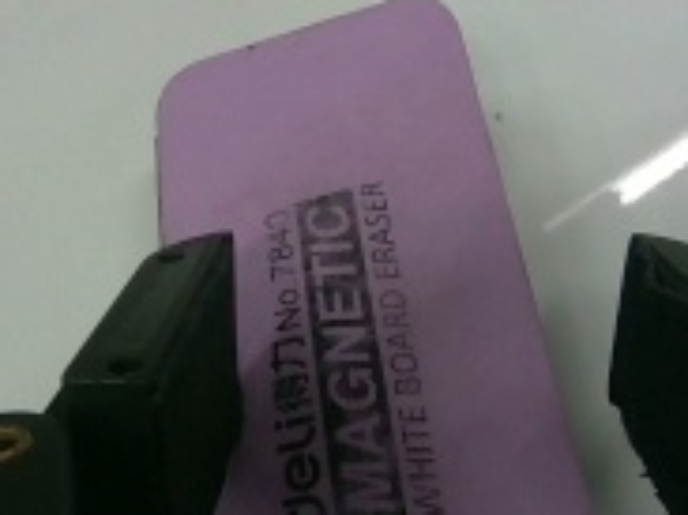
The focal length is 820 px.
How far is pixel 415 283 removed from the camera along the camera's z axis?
9.4cm

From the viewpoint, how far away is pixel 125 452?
69 millimetres

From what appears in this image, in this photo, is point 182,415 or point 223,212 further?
point 223,212

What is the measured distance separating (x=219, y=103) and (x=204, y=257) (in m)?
0.032

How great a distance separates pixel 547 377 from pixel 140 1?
5.44 inches

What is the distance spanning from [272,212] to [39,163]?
0.302 ft

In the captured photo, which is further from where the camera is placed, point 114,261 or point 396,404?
point 114,261

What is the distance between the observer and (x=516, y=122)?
147 mm

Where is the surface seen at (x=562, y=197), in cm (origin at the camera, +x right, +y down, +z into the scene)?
(3.7, -1.0, 13.9)

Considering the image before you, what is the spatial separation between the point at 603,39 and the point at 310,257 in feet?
0.271

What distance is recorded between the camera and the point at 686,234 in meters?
0.130

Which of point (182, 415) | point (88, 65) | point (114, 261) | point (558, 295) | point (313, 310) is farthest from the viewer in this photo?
point (88, 65)

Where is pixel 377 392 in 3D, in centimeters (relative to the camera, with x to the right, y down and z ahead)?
(0.4, 1.5, 8.9)

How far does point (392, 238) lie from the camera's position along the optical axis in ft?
0.317

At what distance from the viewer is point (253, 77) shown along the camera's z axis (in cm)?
11.4

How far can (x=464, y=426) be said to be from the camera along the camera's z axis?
0.283ft

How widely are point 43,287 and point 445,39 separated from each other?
0.095 m

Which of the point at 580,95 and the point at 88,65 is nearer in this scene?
the point at 580,95

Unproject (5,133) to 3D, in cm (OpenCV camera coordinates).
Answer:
(-7.4, -2.7, 18.0)

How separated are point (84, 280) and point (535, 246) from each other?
0.281ft

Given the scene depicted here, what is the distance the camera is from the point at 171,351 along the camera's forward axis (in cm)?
7.3

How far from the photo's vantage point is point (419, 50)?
109mm

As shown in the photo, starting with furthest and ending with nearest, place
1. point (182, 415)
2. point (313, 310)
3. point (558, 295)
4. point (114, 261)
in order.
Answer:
point (114, 261)
point (558, 295)
point (313, 310)
point (182, 415)
